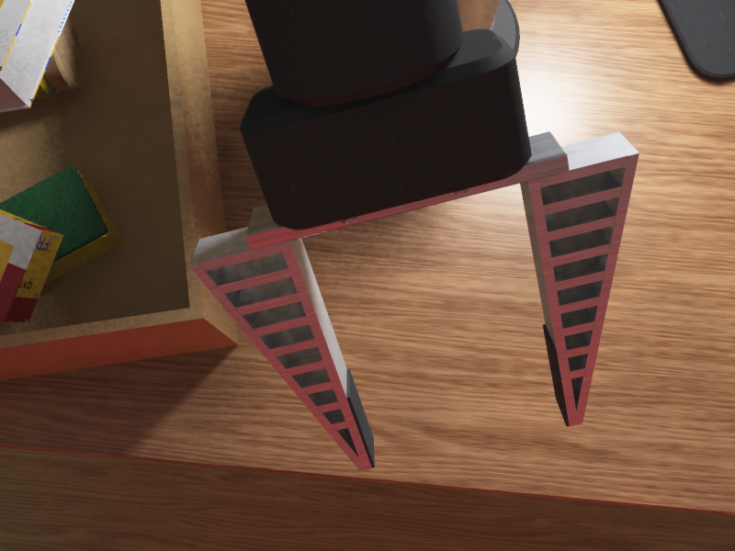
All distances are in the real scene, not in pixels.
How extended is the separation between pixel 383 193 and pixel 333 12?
0.053m

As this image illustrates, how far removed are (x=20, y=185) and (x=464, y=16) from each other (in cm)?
37.3

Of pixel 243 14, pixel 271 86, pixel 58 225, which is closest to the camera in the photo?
pixel 271 86

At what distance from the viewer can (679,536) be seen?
1394mm

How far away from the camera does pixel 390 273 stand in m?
0.583

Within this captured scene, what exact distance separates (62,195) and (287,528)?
1.005 metres

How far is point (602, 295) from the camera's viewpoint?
24.4 centimetres

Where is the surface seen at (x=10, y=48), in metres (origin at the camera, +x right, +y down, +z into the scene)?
(-0.212, -0.135, 0.441)

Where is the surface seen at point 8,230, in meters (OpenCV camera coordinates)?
(-0.248, -0.031, 0.513)

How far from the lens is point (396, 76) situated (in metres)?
0.189

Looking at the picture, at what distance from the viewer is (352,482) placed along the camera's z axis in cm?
142.2

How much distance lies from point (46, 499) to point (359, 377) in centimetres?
110.8

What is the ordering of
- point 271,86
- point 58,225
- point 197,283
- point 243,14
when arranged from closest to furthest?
1. point 271,86
2. point 197,283
3. point 58,225
4. point 243,14

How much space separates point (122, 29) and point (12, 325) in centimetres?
26.3

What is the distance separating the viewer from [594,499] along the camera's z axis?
21.35 inches

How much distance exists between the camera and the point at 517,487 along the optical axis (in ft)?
1.787

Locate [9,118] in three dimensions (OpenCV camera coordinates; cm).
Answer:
(-29.6, -13.0, 61.3)

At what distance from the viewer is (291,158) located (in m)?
0.207

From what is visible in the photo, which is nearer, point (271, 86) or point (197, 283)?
point (271, 86)

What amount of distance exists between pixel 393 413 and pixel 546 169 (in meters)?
0.365

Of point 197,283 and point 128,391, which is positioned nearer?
point 197,283

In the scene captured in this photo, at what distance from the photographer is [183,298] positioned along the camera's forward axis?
0.576 meters

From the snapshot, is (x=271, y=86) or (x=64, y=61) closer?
(x=271, y=86)
